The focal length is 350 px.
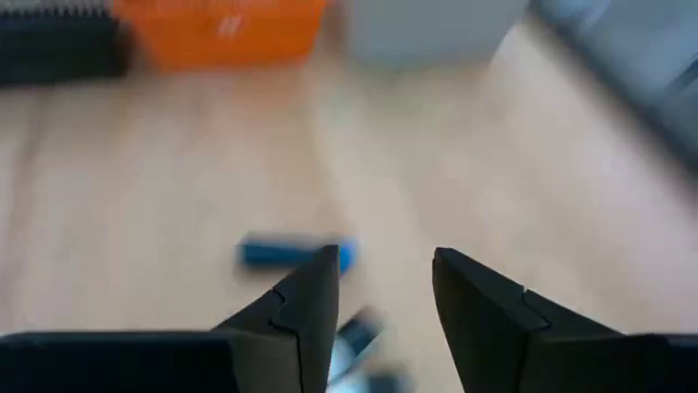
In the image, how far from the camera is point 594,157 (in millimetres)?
305

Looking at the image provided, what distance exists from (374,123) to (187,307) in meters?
0.190

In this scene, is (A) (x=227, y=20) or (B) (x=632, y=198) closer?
(A) (x=227, y=20)

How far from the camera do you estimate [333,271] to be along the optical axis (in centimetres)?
8.7

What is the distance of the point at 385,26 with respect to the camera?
292 mm

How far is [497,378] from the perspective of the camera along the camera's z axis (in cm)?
6.8

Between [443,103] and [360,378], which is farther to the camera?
[443,103]

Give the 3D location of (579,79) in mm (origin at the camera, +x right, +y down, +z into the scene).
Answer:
(242, -126, 368)

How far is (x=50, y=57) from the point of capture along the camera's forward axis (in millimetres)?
235

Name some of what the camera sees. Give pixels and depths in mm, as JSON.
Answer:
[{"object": "blue marker", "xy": [295, 253], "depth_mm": 203}]

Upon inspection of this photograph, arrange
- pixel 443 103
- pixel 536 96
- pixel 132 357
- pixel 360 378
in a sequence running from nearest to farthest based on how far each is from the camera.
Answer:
pixel 132 357 → pixel 360 378 → pixel 443 103 → pixel 536 96

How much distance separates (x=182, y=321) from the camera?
0.186m

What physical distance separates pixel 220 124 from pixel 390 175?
0.133 metres

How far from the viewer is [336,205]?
240 mm

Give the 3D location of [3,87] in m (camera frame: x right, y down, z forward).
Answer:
(-0.248, -0.079, 0.249)

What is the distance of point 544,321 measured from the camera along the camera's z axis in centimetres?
6.0

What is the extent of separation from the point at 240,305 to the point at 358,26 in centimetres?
23.2

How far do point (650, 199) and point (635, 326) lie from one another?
4.84 inches
